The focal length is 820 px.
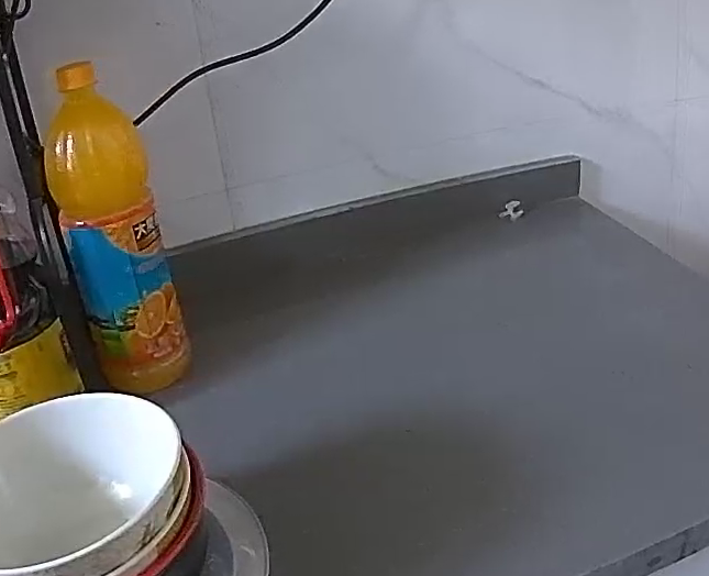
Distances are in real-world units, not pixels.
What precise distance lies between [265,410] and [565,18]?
572 millimetres

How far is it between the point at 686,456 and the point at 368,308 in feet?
1.12

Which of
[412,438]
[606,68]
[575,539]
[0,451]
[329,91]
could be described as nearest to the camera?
[0,451]

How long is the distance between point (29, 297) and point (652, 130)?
78.1cm

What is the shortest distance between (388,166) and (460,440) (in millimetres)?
387

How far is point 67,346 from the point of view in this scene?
0.65 metres

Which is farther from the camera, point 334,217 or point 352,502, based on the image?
point 334,217

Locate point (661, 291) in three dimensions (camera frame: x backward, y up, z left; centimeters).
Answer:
(-76.6, 0.3, -30.1)

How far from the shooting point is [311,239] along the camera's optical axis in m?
0.89

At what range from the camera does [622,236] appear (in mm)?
874

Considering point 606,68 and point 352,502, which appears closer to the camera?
point 352,502

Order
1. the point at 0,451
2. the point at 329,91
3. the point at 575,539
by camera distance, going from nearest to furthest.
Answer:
the point at 0,451 < the point at 575,539 < the point at 329,91

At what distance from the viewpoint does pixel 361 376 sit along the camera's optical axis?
0.69 m

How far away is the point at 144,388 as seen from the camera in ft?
2.31

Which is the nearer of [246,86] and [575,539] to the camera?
[575,539]

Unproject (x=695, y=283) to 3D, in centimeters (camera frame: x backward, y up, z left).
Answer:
(-77.8, 1.3, -34.4)

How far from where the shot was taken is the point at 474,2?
2.788ft

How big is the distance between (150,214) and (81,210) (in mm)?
59

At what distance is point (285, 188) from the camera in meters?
0.87

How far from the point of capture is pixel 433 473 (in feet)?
1.90

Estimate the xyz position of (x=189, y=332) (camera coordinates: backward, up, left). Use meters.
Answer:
(-0.788, -0.042, 0.161)

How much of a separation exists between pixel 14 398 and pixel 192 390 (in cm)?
15.9

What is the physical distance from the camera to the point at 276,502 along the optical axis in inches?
22.32
